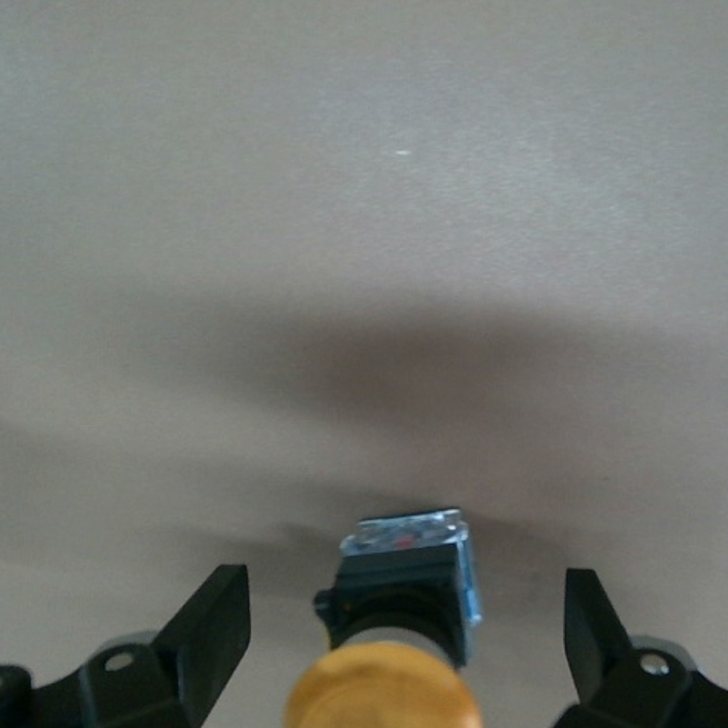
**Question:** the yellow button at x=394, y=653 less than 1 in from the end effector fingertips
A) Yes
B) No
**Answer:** B)

